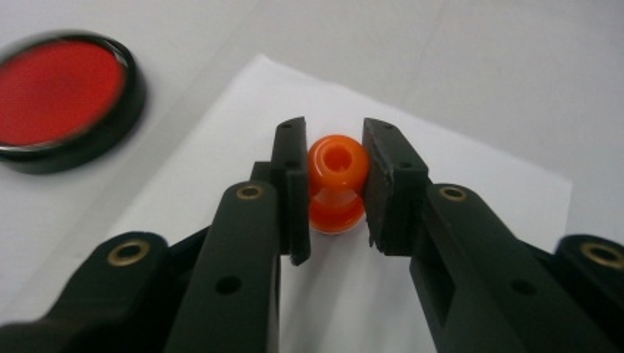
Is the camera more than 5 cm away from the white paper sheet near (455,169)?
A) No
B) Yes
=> B)
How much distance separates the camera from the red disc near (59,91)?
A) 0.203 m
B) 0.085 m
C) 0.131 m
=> C)
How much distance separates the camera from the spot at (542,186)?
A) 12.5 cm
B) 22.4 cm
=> A)
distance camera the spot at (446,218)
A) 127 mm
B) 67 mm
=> B)
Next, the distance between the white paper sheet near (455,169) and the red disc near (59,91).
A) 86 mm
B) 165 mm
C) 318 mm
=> B)
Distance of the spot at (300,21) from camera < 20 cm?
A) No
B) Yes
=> B)
